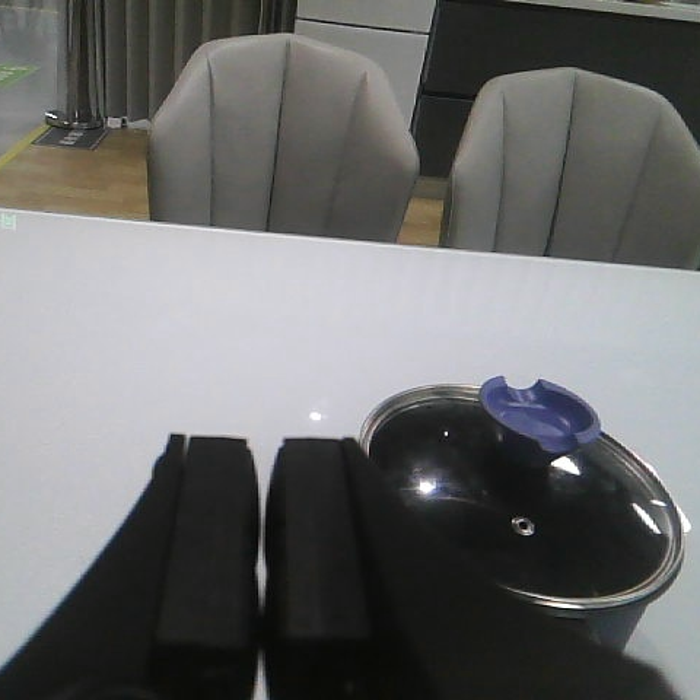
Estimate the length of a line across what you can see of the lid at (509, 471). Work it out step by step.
Real size ≈ 17.3 cm
Opposite edges: (411, 389), (653, 592)
Size in pixels = sqrt((653 - 411)^2 + (592 - 389)^2) = 316 px
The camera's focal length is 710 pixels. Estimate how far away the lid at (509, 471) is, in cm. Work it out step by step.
Depth = focal length * real size / size in pixels = 710 * 17.3 / 316 = 38.9 cm
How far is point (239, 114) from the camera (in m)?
1.34
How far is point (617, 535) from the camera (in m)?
0.37
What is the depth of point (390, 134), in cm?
128.1
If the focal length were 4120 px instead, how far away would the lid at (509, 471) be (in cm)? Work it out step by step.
Depth = focal length * real size / size in pixels = 4120 * 17.3 / 316 = 225.6 cm
